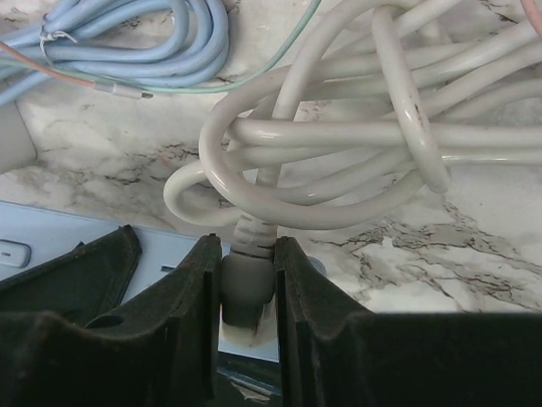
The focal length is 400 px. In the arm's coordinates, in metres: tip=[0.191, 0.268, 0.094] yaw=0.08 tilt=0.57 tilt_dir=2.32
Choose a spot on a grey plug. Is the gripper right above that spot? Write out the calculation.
Grey plug: pixel (245, 300)
Spot straight below the gripper: (310, 170)
Offset right in the picture ~ 0.007 m, ignoring height (the point only appears left of the landing spot because of the viewpoint)
Offset up in the picture ~ -0.007 m
Picture right, in the arm's axes = (cos(yaw), sin(yaw)) = (cos(0.08), sin(0.08)) = (0.997, 0.080)
Picture up, in the arm's axes = (-sin(yaw), cos(yaw)) = (-0.080, 0.997)
Move = offset right * picture right + offset up * picture up = 0.007 * (0.997, 0.080) + (-0.007) * (-0.080, 0.997) = (0.008, -0.006) m
Target = tip + move = (0.191, 0.268) + (0.008, -0.006) = (0.199, 0.262) m
Distance to move = sqrt(0.008**2 + (-0.006)**2) = 0.010 m
Lined up (within 0.02 m)? 0.010 < 0.02, so yes
